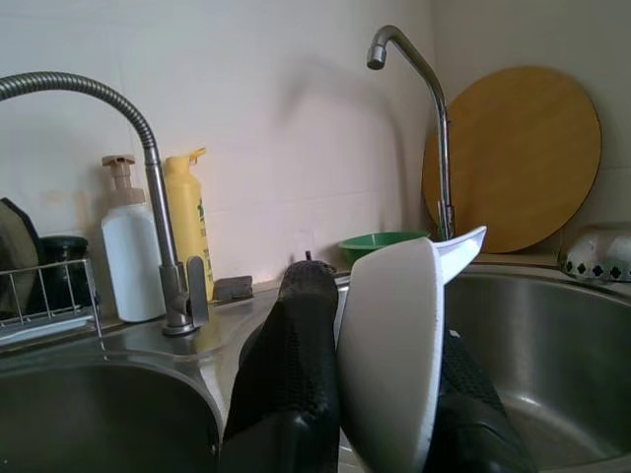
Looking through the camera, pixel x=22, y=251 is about 15.0in away.
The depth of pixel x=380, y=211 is 27.2in.
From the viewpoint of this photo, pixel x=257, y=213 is 22.8in away.
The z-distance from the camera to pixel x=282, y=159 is 23.5in.
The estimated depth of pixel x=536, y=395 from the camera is 18.2in.
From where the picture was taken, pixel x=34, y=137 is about 17.6in away.
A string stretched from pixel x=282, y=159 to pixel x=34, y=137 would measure 12.0in.
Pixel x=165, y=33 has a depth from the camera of 19.9in.
